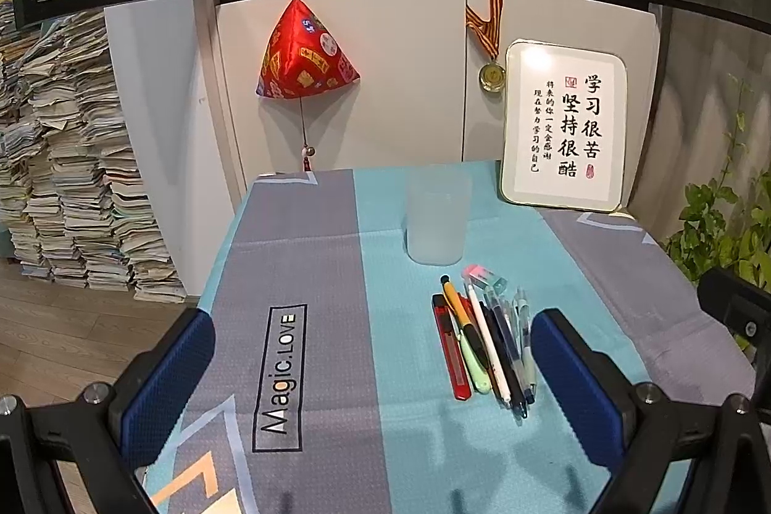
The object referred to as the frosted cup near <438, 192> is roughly 111 mm long.
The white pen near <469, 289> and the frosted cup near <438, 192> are 105 mm apart.
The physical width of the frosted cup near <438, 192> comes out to 66 mm.
